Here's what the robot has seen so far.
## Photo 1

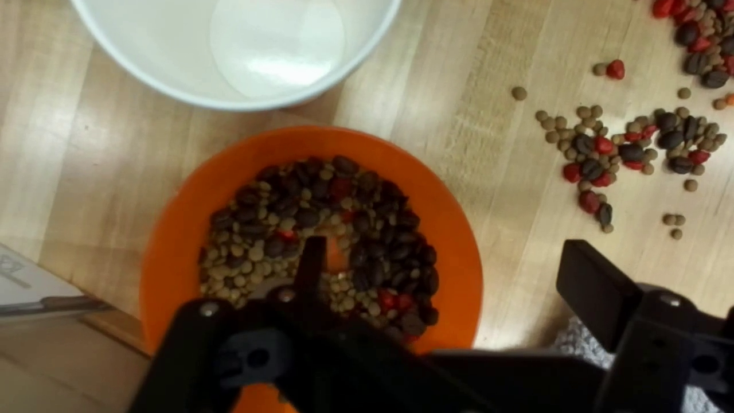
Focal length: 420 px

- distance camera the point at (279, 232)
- 18.0 cm
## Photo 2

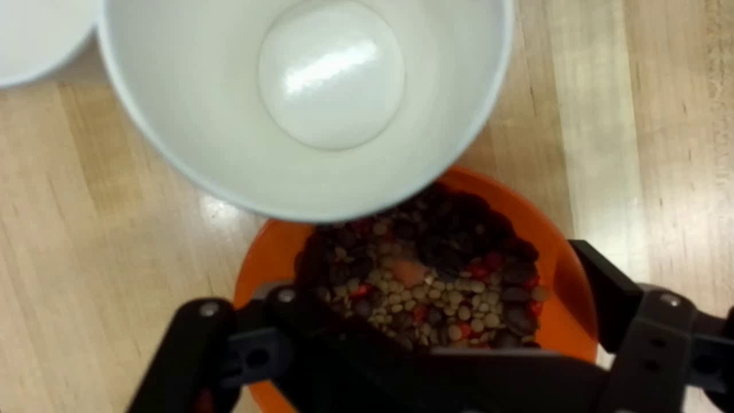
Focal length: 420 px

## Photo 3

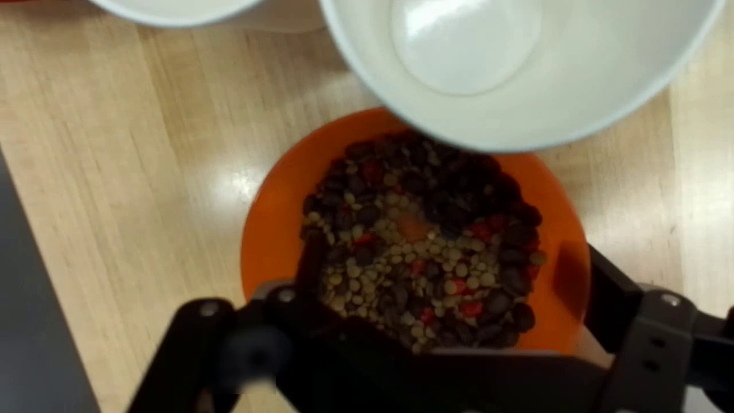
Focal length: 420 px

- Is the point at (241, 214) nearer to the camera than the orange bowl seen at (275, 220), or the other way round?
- the orange bowl seen at (275, 220)
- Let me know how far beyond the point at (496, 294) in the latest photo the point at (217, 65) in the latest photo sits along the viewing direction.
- 2.5 cm
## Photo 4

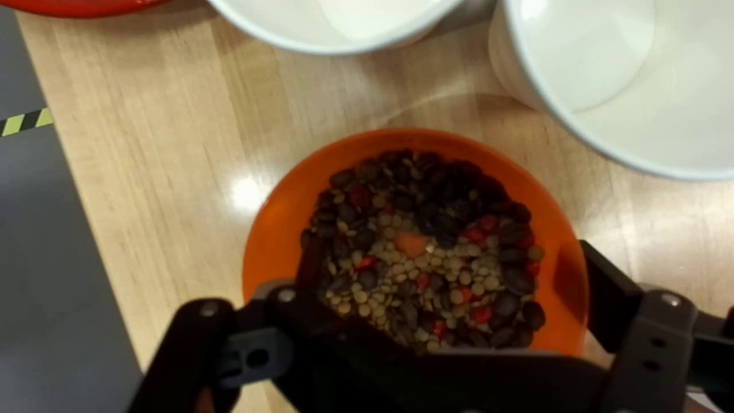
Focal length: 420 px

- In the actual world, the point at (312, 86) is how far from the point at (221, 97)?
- 4.4 cm
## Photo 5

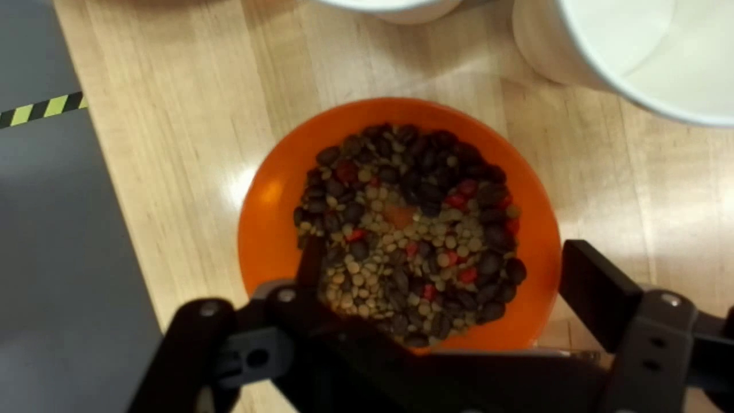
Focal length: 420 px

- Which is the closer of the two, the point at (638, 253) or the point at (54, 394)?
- the point at (638, 253)
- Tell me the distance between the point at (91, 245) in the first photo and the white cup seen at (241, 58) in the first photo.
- 10.5 cm
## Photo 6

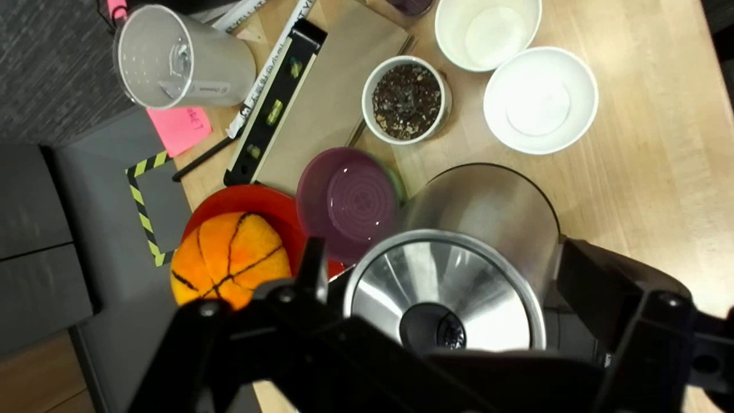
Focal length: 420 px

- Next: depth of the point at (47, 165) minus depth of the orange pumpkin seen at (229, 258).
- 154.9 cm
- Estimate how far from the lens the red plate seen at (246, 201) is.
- 51.8 cm
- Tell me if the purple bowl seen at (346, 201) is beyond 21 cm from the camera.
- yes
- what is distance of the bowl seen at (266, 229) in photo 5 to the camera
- 18.4 cm
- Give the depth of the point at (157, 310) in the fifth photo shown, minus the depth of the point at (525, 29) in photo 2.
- 8.2 cm
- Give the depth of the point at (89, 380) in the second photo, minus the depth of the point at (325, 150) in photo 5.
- 3.9 cm
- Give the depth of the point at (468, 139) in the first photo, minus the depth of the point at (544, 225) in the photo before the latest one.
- 3.5 cm
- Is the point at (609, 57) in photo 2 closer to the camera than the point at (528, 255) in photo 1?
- yes
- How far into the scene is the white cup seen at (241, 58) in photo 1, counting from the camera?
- 17.9 cm
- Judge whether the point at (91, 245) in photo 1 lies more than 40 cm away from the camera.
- no
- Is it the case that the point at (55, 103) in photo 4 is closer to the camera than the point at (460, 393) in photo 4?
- no
